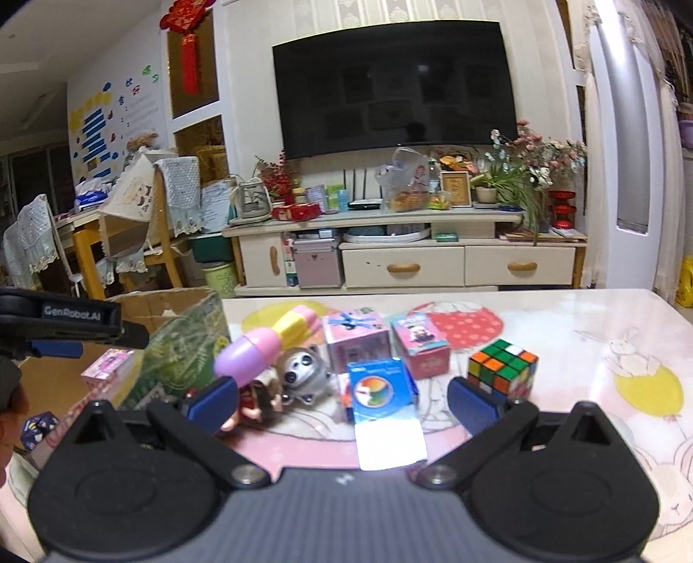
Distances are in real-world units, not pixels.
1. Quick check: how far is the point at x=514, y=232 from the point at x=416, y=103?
About 0.737 m.
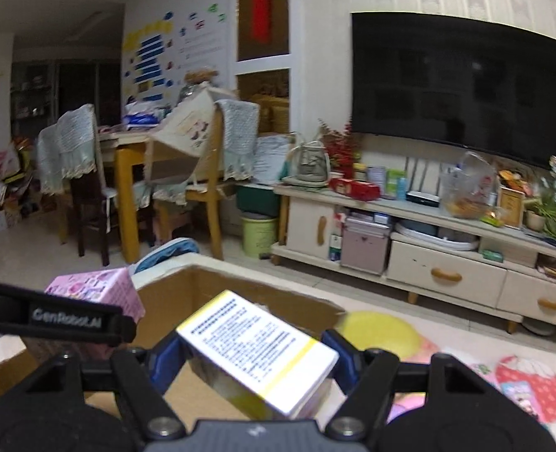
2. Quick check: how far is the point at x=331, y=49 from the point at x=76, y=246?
About 1.986 m.
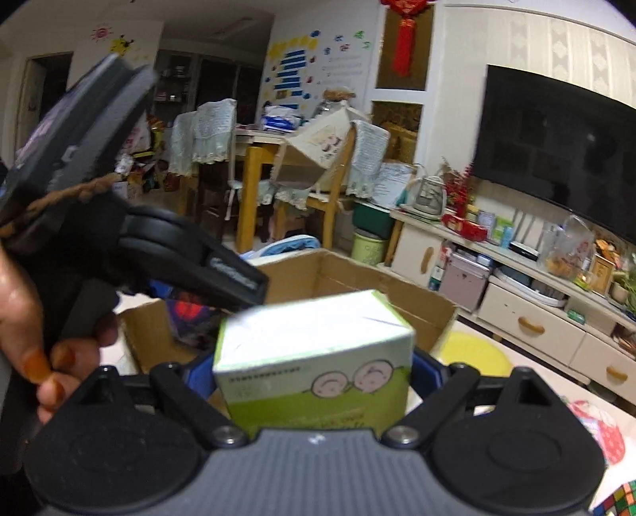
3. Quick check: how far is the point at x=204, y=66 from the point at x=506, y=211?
About 3.825 m.
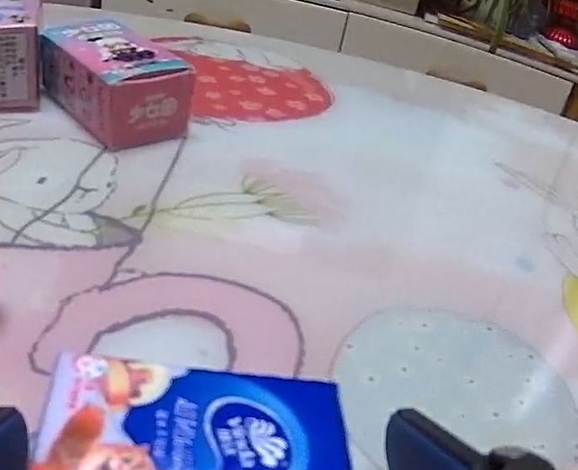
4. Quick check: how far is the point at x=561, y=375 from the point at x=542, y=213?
About 0.124 m.
